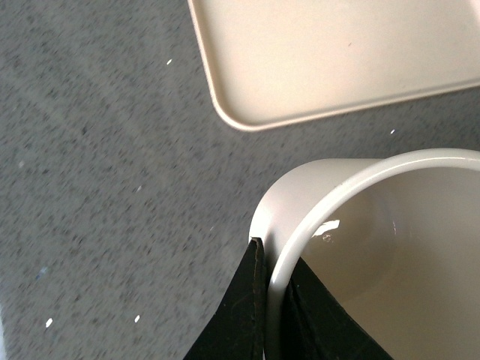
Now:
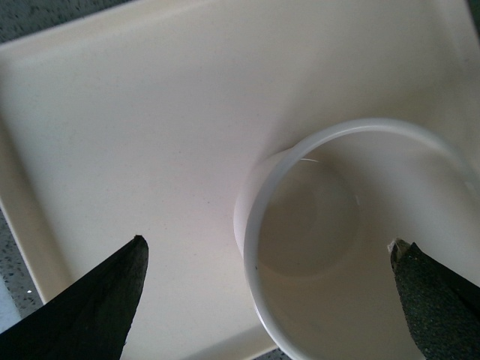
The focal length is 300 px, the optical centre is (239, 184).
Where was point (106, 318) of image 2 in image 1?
on the gripper
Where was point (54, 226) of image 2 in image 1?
[208, 23]
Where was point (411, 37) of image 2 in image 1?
out of view
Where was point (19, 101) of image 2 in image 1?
out of view
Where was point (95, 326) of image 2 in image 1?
on the gripper
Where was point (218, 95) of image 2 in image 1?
out of view
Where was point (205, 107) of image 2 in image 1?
out of view
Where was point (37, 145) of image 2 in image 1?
out of view
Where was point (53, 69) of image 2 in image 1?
out of view
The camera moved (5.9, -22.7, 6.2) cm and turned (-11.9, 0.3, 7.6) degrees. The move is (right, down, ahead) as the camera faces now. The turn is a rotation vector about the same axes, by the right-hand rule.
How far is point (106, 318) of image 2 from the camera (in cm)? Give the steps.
Same point in image 1: it moves with the camera, so can't triangulate
Depth ≈ 7.6 cm
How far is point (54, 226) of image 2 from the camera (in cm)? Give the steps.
Same point in image 1: (208, 23)
Lens distortion: small
With the camera's turn undone = (208, 23) rotated by (11.9, -0.3, -7.6) degrees = (173, -62)
Parallax in y = -62 - 226 = -288 px
Pixels from centre = -62 - 184 = -246 px
Depth = (focal length × move down - pixels from centre × move ahead) / parallax = (300 × (-22.7) - (-246) × 6.2) / (-288) = (-6810 - (-1525.2)) / (-288) = -5284.8 / (-288) = 18.4 cm
